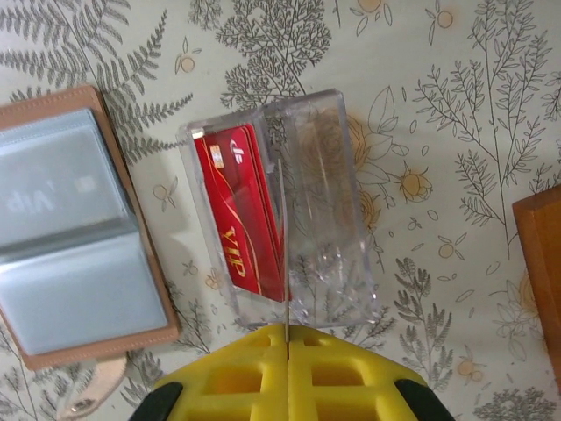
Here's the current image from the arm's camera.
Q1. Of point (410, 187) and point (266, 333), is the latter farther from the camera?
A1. no

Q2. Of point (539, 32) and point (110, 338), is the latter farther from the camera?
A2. yes

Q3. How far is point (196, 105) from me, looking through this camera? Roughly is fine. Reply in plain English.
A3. Its depth is about 19cm.

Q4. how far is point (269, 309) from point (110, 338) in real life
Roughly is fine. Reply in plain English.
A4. Looks like 10cm.

